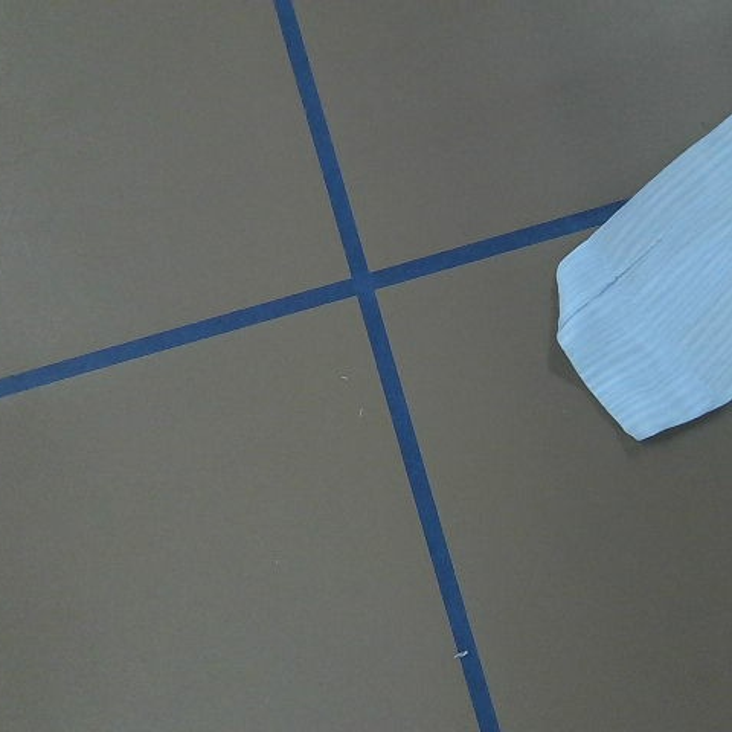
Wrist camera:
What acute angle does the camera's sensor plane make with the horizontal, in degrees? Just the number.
7
